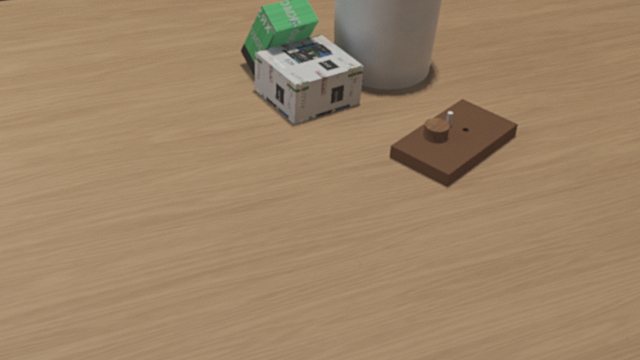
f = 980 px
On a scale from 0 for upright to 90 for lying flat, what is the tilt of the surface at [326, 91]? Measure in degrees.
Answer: 0°
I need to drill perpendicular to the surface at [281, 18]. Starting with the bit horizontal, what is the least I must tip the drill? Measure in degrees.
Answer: 60°
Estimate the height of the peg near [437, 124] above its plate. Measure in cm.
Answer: 1.3 cm
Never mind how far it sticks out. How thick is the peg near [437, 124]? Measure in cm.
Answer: 2.5 cm
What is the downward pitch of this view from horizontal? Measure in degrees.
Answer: 36°
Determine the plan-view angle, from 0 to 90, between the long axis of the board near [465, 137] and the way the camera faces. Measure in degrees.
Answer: 38°
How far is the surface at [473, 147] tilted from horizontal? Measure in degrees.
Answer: 1°
